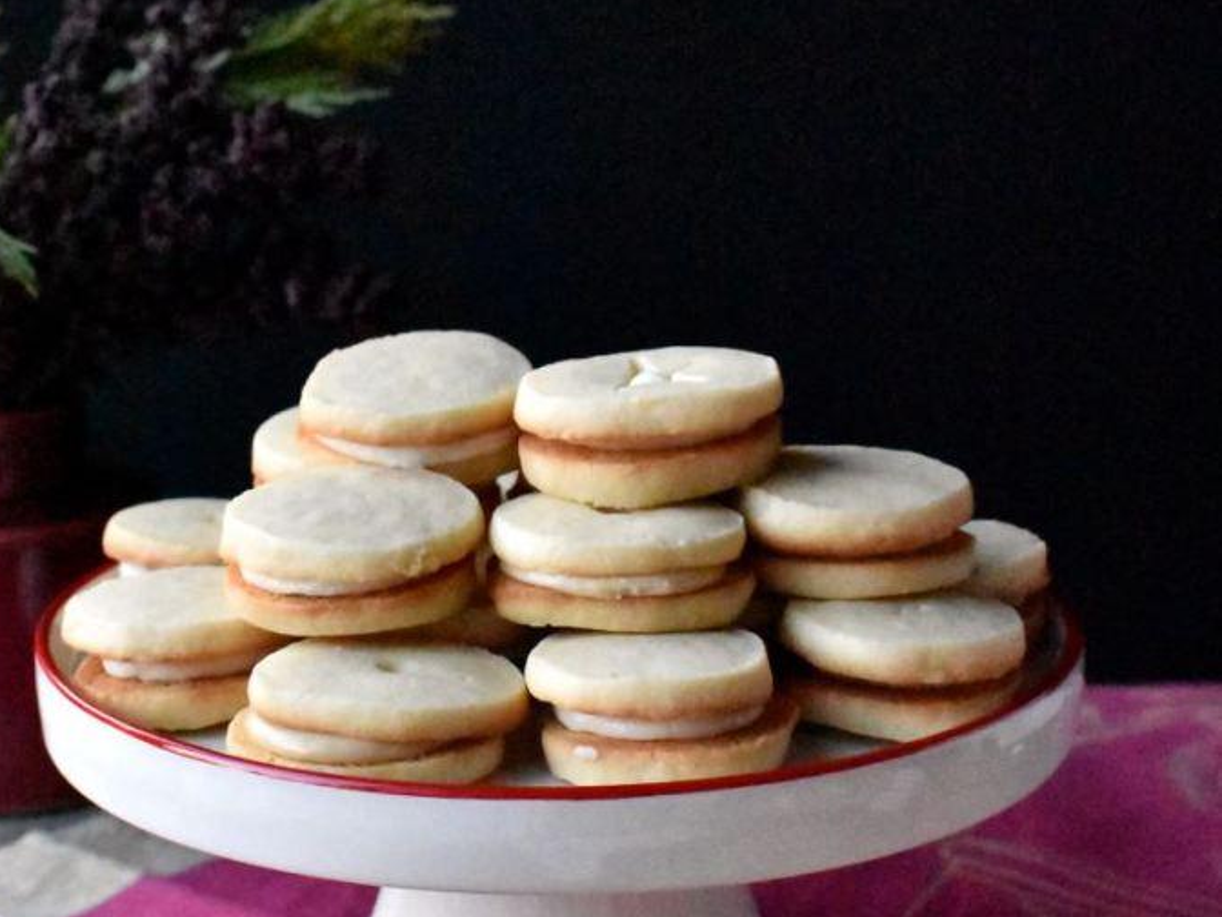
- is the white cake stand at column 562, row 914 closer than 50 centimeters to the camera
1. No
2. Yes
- 1. No
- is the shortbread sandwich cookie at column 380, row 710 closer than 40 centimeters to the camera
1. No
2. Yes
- 1. No
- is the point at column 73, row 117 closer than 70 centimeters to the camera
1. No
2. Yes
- 1. No
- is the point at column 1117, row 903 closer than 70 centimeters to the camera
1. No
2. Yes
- 1. No
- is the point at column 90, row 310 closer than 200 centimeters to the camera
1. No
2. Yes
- 2. Yes
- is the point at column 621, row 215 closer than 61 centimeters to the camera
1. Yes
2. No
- 2. No
